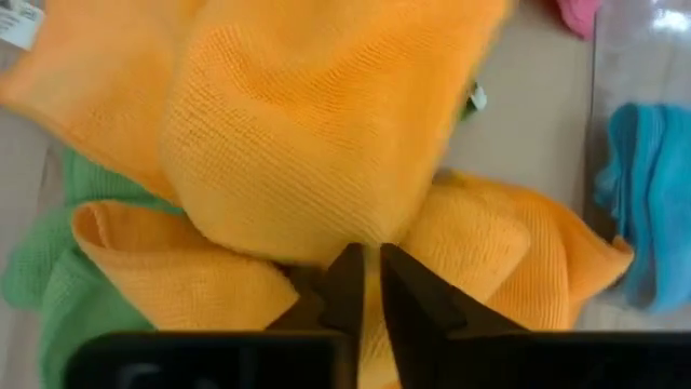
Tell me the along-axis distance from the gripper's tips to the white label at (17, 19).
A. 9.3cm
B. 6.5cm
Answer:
A
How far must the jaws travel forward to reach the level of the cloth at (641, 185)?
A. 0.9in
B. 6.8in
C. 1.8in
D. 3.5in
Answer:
D
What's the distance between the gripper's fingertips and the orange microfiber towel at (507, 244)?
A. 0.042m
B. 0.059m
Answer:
B
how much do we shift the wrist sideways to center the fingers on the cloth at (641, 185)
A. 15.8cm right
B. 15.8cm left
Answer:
A
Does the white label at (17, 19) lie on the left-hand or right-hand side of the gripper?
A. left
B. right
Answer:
A
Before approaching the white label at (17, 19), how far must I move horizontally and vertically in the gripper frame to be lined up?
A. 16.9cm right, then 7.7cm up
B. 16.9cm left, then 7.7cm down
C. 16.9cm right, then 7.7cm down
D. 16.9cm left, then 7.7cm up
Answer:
D
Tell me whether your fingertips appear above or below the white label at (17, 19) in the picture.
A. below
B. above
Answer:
A
